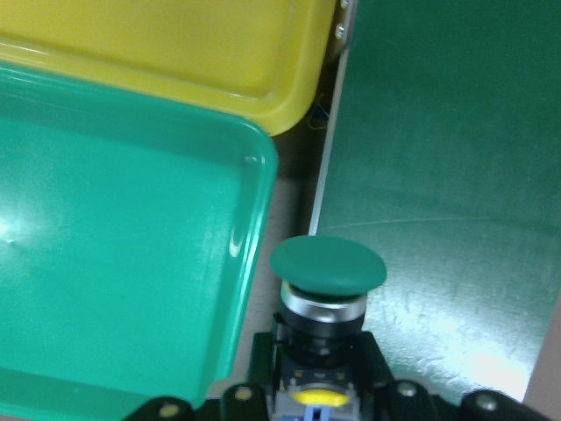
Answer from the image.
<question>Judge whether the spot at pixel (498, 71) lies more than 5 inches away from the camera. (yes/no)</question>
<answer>yes</answer>
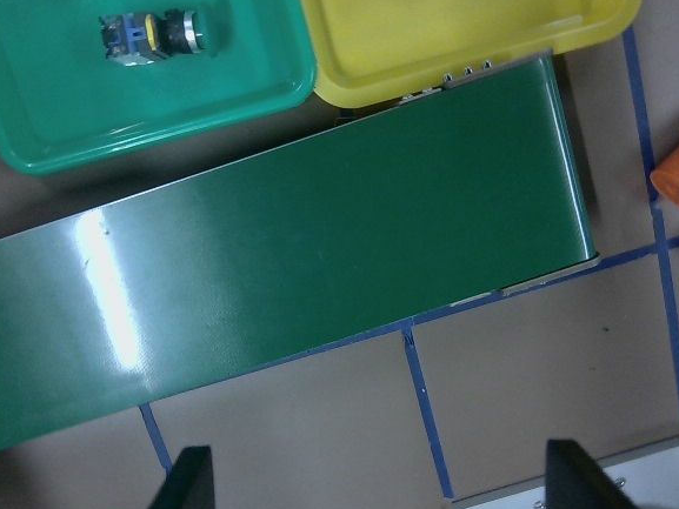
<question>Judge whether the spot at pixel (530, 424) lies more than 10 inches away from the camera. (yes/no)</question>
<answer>yes</answer>
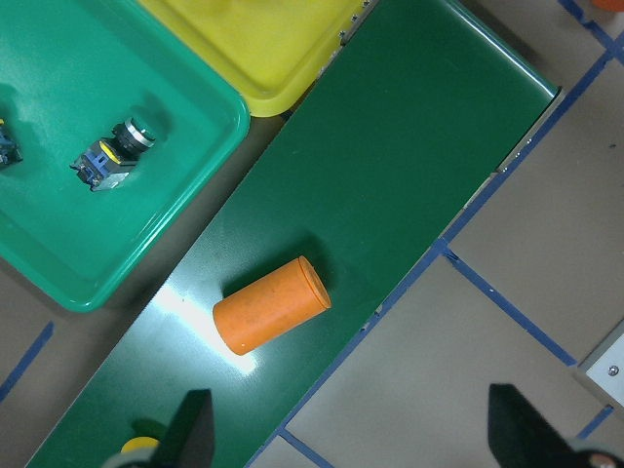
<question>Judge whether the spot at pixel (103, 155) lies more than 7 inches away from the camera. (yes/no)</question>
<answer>yes</answer>
